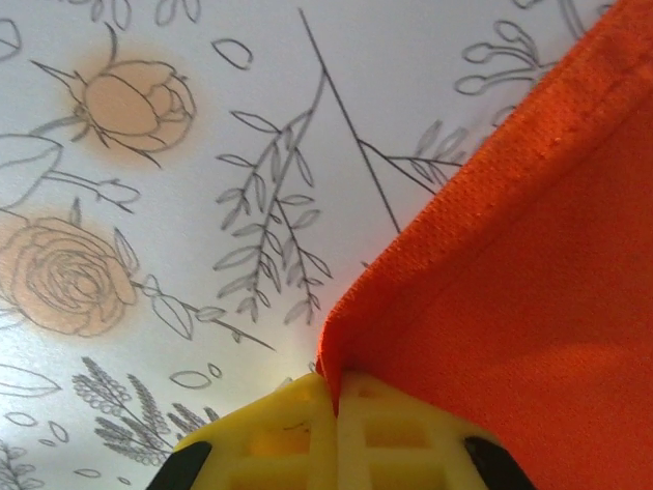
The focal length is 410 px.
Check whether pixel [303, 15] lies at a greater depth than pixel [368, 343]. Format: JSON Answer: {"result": false}
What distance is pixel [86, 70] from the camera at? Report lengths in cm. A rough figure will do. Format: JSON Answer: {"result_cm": 7}
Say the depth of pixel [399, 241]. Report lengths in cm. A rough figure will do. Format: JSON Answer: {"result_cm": 8}
